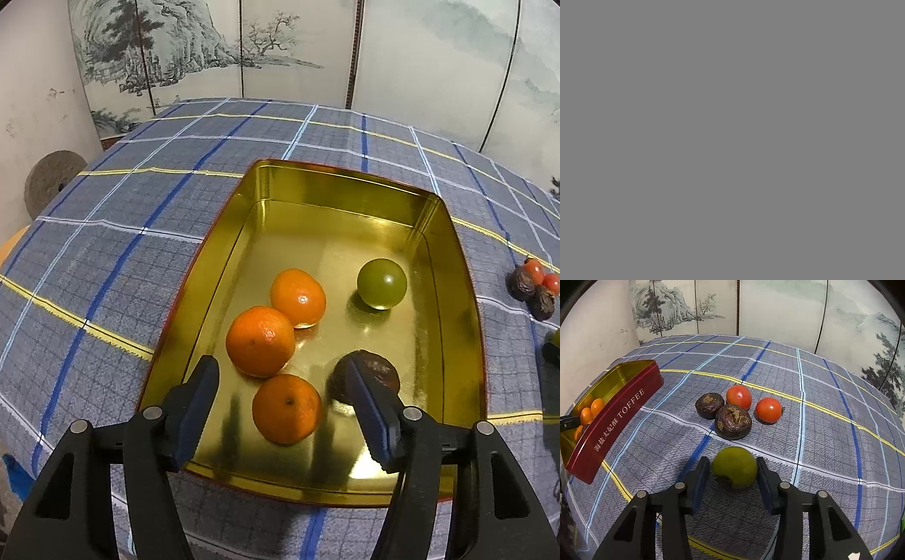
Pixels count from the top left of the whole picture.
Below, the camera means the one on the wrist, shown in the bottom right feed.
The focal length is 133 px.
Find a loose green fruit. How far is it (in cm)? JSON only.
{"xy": [735, 467], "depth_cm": 9.2}
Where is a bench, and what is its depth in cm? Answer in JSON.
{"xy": [829, 431], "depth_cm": 15.0}
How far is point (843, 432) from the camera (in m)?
0.147
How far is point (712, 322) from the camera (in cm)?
76.1
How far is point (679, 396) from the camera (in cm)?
19.0
